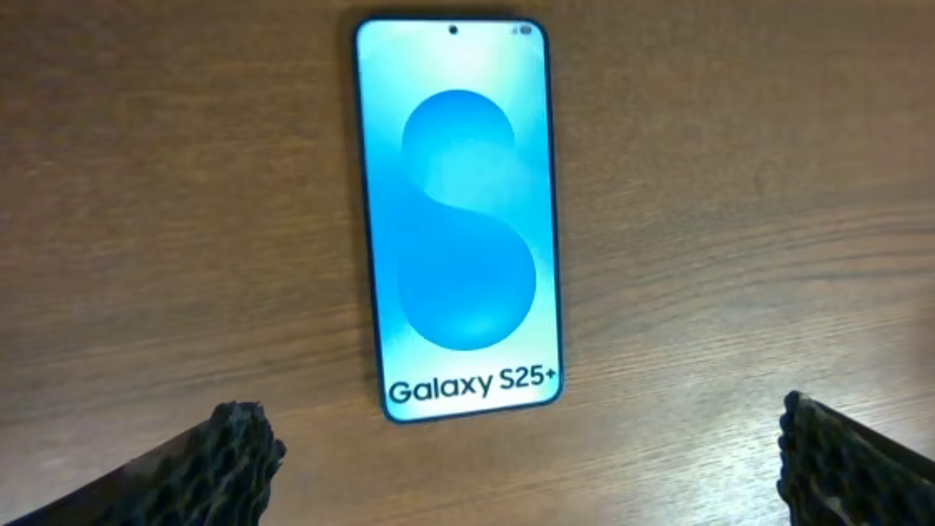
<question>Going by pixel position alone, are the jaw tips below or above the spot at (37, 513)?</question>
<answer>above</answer>
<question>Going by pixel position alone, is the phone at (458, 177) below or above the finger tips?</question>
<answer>above</answer>
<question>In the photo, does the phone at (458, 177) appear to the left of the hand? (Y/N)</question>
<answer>Y</answer>
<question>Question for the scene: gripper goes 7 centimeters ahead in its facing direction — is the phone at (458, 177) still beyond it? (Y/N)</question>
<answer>Y</answer>
